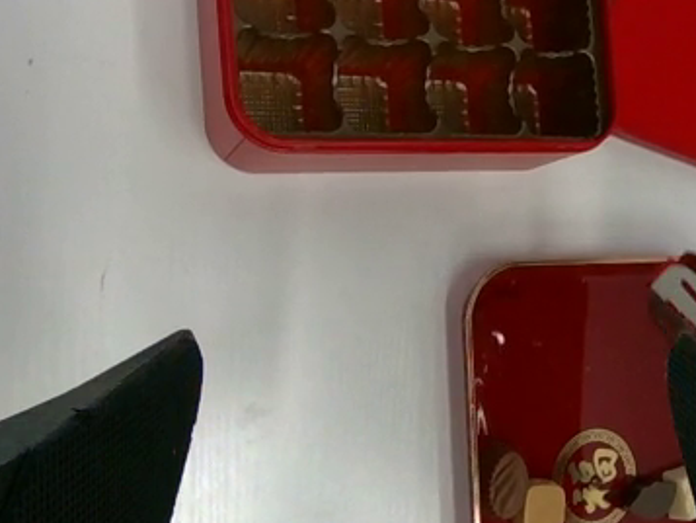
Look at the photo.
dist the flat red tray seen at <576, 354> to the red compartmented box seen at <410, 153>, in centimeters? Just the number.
15
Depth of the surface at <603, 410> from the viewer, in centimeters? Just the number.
40
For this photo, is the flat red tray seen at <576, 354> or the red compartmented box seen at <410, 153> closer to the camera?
red compartmented box
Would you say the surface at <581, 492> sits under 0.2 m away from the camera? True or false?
False.
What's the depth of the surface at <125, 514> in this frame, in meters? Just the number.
0.12
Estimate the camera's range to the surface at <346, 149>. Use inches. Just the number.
12
